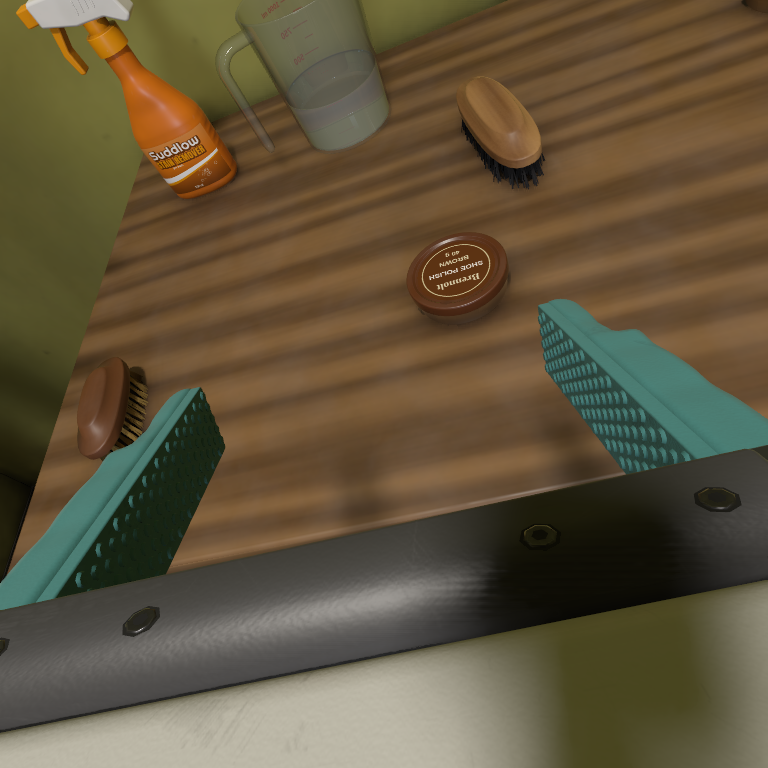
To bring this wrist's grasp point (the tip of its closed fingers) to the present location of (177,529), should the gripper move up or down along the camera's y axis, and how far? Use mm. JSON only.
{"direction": "down", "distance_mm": 40}

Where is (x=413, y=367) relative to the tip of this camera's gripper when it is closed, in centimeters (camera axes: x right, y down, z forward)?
(2.5, -1.1, 23.6)

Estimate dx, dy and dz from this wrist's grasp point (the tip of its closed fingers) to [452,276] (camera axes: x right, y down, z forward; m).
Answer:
(0.055, -0.080, 0.241)

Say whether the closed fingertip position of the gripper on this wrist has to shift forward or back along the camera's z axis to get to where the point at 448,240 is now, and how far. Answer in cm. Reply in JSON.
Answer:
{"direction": "forward", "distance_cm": 26.3}

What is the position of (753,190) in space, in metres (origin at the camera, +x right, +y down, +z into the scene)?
(0.265, -0.139, 0.403)

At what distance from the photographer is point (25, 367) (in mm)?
1188

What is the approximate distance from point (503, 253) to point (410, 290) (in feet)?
0.244

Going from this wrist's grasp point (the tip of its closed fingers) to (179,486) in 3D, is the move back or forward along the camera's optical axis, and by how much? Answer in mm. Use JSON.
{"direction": "back", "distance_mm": 33}

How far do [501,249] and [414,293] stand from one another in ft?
0.238

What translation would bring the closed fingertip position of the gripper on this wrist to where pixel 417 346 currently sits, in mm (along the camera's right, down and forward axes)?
(29, -27, 246)

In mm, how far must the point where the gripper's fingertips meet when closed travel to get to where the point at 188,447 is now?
61

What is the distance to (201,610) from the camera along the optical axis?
7.0 cm

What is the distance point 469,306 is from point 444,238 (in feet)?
0.248

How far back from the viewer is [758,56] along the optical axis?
47.6cm

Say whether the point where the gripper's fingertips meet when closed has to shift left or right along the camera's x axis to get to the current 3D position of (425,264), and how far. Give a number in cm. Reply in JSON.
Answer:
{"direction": "right", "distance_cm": 3.6}

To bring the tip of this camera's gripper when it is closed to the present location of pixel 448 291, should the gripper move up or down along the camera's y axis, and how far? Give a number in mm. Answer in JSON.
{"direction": "up", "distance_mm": 67}

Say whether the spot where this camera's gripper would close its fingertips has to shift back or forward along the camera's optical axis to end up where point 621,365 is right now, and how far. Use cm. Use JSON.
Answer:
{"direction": "back", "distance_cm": 6.1}

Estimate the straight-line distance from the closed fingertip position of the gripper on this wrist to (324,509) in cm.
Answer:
21.8

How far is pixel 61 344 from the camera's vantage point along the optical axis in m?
1.137

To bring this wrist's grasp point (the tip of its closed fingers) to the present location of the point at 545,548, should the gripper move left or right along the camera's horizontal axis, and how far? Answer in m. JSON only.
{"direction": "right", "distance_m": 0.022}
